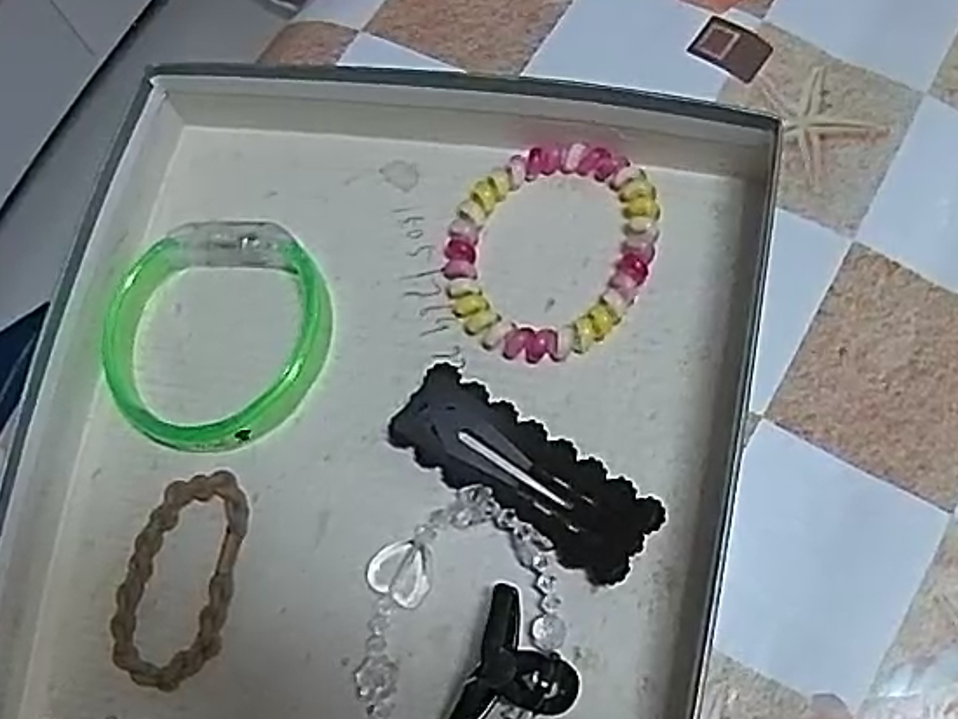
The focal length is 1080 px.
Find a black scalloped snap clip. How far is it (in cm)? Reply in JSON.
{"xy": [471, 437], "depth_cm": 30.4}
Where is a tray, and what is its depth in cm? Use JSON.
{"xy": [364, 162], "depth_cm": 33.4}
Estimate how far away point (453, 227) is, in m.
0.319
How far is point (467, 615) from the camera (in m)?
0.297
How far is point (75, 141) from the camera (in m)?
1.005
